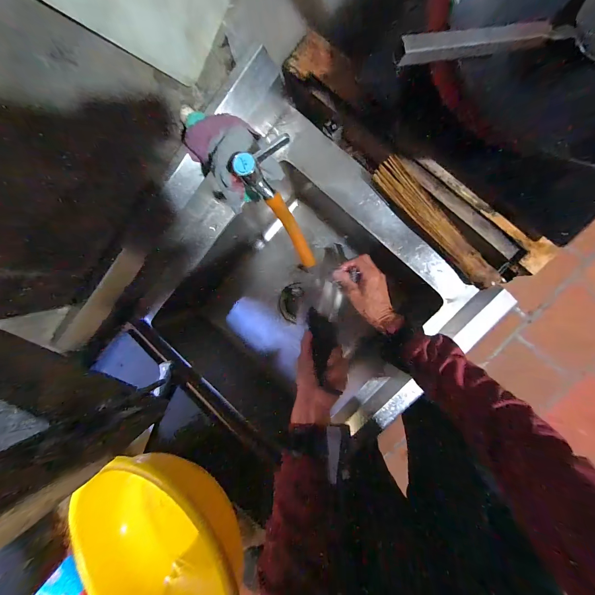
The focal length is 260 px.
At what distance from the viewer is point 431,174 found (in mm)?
435

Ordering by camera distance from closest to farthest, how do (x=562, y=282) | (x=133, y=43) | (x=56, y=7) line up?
(x=56, y=7), (x=133, y=43), (x=562, y=282)

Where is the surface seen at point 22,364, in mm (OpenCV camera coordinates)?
(-361, 87, 347)

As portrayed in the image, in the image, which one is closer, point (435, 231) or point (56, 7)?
point (56, 7)

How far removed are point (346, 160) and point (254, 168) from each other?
9.05 inches

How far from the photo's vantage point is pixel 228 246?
692 mm

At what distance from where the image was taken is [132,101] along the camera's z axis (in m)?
0.331

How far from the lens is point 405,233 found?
47.5 cm

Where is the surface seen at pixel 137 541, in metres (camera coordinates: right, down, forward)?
(-0.303, 0.461, 0.500)

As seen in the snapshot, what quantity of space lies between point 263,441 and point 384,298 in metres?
0.389

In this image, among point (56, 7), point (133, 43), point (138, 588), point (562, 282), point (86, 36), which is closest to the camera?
point (56, 7)

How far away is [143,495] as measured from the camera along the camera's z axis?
0.523 meters

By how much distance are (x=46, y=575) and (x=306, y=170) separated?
0.853m

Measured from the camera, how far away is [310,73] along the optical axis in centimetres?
45.7

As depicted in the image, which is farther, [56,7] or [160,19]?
[160,19]

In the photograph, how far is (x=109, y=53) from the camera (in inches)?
10.60

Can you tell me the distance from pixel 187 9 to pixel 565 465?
621mm

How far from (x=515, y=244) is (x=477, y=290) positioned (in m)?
0.090

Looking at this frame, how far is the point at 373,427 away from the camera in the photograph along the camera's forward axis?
19.75 inches

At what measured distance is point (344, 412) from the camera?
512 mm

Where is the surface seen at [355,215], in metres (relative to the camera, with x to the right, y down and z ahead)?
(0.108, -0.152, 0.493)

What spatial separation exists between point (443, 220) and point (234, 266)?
501 mm
